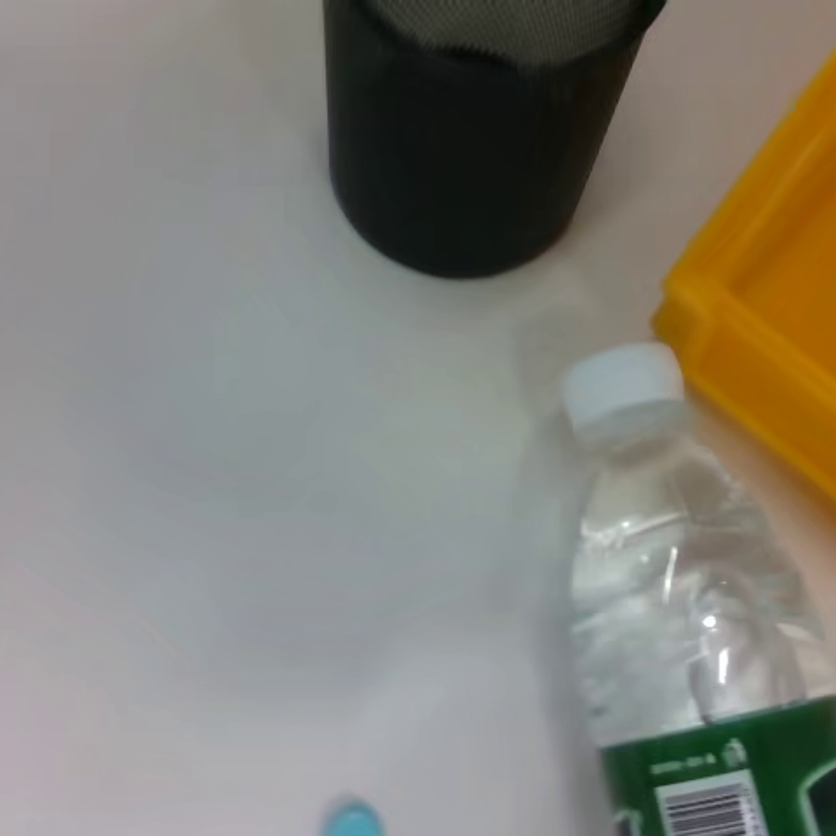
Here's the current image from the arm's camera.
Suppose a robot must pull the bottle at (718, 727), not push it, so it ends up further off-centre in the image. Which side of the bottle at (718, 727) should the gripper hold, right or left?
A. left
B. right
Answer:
B.
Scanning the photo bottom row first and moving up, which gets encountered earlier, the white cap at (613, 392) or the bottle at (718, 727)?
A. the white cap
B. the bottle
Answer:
B.
